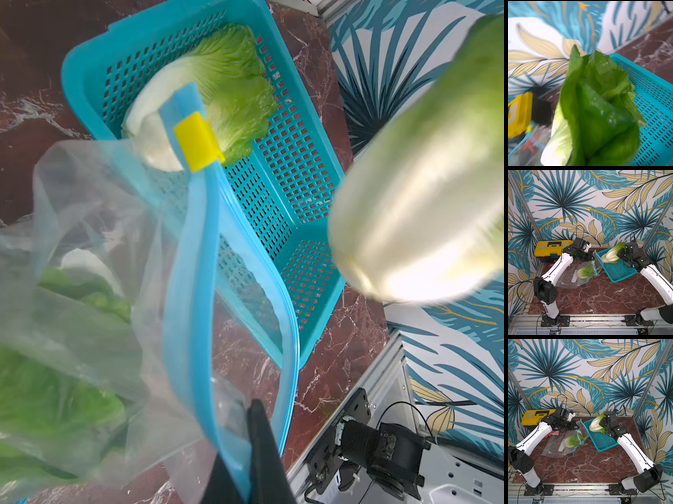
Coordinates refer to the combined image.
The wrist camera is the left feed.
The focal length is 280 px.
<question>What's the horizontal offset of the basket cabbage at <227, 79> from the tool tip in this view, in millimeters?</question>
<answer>left 21</answer>
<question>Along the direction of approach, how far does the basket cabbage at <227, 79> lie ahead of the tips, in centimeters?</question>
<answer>29.1</answer>
